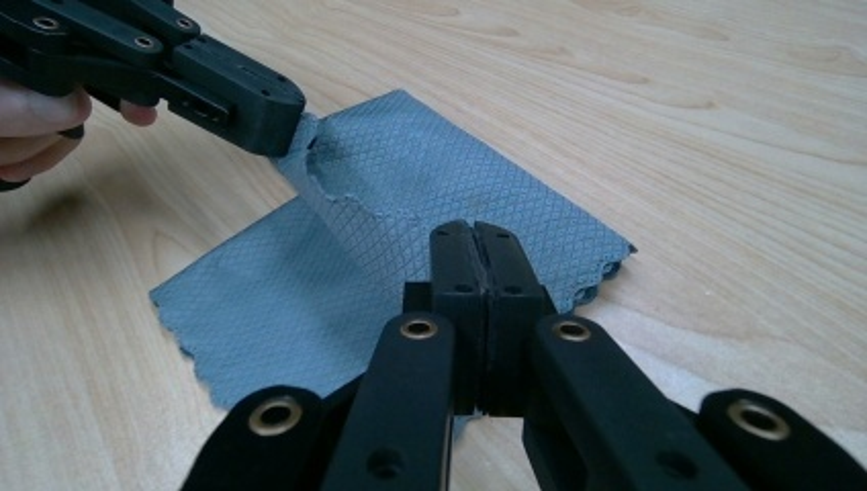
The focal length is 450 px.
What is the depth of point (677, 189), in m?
0.178
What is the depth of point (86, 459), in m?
0.142
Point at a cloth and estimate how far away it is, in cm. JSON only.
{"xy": [279, 307], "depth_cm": 16.8}
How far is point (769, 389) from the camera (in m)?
0.128
